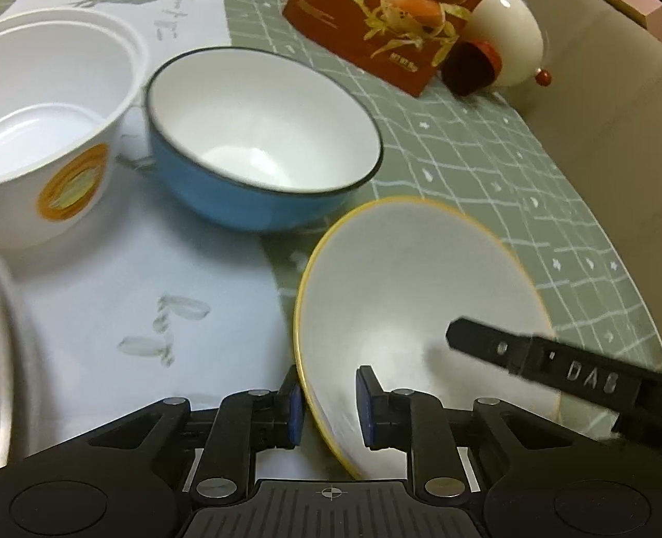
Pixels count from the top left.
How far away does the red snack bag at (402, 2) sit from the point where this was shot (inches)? 15.9 in
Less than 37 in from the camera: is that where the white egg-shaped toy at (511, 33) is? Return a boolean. true
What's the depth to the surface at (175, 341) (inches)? 7.8 in
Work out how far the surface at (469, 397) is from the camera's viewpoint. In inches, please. 8.2 in
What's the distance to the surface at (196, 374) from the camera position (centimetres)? 19.3 cm
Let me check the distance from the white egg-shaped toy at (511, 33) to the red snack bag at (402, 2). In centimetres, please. 20.2 cm
